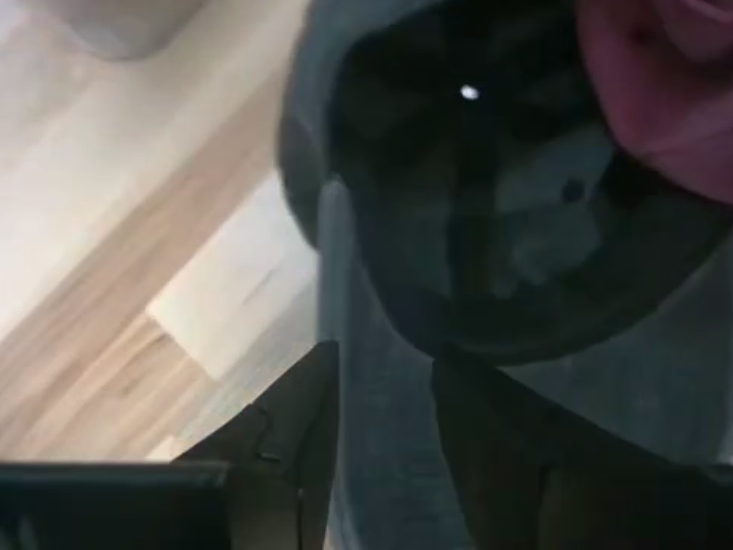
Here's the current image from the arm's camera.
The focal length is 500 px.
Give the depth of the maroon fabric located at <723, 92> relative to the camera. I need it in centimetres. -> 14.8cm.
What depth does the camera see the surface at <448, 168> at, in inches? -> 7.7in.
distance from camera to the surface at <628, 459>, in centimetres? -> 6.0cm.
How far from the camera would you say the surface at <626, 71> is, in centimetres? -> 16.8cm.
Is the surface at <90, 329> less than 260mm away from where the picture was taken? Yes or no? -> Yes.
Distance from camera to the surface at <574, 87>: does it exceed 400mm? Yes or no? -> No.
